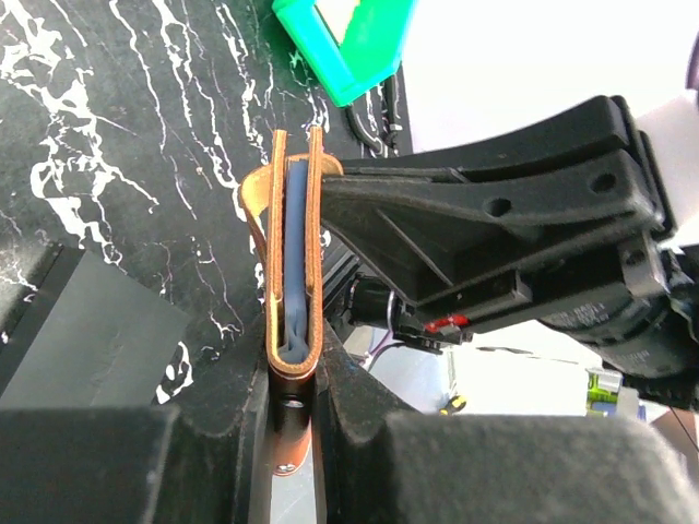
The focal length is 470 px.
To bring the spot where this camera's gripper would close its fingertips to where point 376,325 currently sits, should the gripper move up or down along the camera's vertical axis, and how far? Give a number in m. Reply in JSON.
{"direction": "down", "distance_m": 0.058}

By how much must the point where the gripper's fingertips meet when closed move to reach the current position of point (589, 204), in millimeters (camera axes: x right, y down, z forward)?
(95, -38, 12)

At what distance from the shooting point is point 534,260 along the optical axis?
0.18 m

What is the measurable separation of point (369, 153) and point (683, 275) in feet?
1.46

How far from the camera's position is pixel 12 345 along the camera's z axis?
0.24 meters

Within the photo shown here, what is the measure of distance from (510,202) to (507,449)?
15.2cm

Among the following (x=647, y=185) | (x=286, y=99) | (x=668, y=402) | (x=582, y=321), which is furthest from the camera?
(x=286, y=99)

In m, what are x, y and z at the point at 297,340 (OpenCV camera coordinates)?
(-0.011, 0.017, 0.101)

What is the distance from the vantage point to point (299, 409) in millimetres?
103

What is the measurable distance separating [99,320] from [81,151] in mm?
106

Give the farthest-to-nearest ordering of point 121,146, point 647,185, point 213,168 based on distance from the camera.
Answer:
1. point 213,168
2. point 121,146
3. point 647,185

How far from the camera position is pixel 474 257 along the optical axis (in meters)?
0.20

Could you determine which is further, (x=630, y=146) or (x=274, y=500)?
(x=274, y=500)

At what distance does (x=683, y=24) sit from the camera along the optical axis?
0.55m

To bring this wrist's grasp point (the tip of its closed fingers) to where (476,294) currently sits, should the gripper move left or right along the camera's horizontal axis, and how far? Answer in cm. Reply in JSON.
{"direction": "right", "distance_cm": 7.0}

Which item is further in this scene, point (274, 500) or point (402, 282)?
point (274, 500)

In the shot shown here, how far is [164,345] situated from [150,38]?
21.3cm

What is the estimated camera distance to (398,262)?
0.707 ft

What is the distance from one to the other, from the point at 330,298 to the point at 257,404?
0.47 m

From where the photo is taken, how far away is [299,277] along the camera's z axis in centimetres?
10.7

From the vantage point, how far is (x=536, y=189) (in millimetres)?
171

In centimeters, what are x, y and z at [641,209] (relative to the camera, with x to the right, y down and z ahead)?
(9.0, -1.6, 15.5)

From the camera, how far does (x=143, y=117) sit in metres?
0.32

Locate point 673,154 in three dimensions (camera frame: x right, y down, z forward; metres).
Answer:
(0.110, -0.037, 0.173)

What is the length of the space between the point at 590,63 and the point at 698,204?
529 millimetres

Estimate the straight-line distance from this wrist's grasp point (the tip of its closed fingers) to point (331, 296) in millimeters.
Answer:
404
